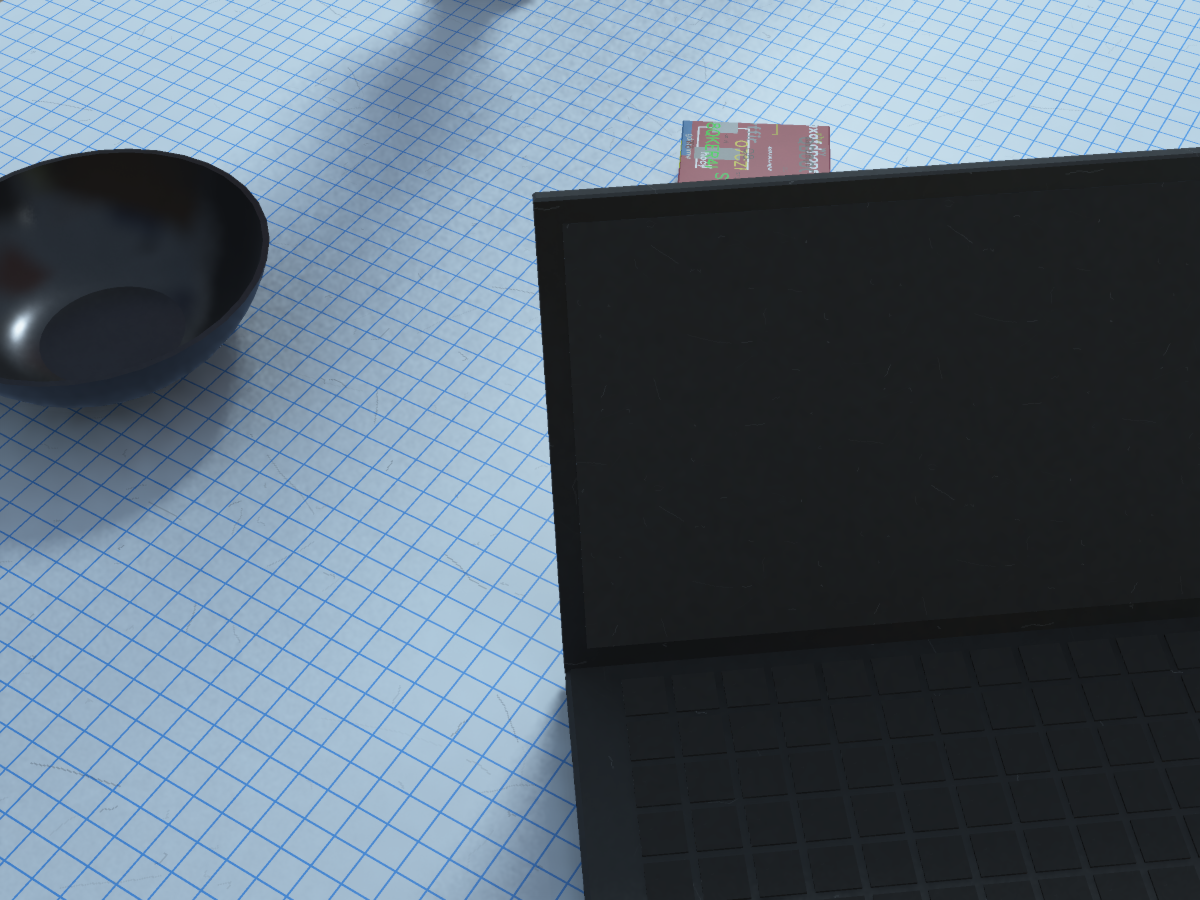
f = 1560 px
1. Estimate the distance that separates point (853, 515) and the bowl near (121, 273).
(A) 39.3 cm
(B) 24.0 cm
(A)
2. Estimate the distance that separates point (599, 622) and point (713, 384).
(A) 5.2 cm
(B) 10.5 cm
(B)
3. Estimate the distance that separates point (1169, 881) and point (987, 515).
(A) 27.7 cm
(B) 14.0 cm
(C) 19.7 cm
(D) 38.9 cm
(B)
